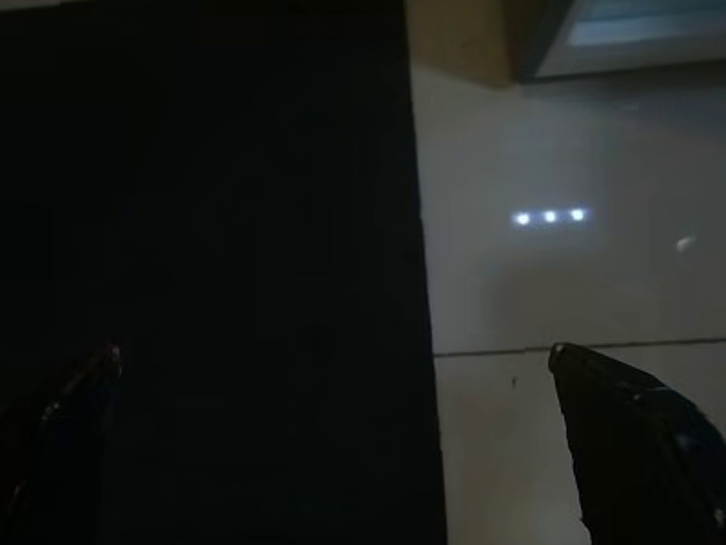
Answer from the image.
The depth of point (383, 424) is 63 cm.
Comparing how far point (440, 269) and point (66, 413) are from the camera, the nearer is point (66, 413).
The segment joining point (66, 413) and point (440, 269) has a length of 59 cm.
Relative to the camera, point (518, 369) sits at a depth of 65 cm.
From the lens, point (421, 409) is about 63 cm away.
